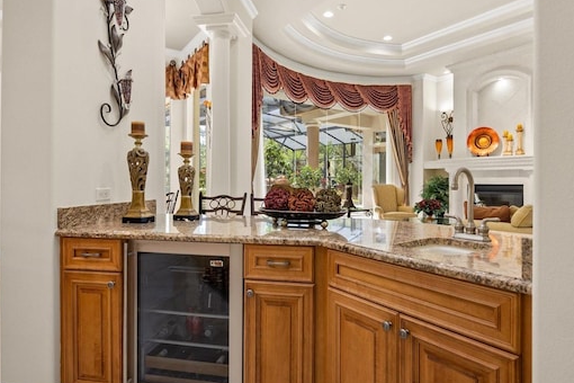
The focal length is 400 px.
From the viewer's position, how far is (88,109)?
2.15 meters

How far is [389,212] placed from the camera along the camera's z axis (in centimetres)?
750

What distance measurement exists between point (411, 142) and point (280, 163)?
3012 mm

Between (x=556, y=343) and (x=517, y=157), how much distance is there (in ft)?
20.5

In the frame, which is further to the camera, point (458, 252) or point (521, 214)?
point (521, 214)

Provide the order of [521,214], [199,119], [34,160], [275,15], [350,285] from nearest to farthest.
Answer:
[350,285], [34,160], [521,214], [275,15], [199,119]

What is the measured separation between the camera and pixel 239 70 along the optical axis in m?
4.50

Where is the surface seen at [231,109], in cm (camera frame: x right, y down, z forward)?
(-62, -91, 447)

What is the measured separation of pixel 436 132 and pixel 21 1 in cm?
759

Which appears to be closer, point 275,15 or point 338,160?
point 275,15

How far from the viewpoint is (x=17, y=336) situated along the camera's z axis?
1955mm

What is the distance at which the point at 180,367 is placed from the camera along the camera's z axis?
1.92 m

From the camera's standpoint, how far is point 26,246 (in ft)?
6.31

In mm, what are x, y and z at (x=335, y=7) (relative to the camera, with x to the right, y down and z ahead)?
(692, -2592, 5600)

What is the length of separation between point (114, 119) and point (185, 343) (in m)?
1.34

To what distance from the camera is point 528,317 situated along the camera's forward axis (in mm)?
1005

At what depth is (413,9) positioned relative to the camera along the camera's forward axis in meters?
5.60

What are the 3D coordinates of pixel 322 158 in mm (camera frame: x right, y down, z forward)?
(684, -638, 7659)

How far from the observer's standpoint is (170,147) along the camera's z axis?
6.51 m

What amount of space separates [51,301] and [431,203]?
3897 millimetres

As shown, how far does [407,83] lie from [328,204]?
22.6 feet

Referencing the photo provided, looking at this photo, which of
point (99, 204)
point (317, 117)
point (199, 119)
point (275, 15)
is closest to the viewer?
point (99, 204)

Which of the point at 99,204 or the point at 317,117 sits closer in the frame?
the point at 99,204
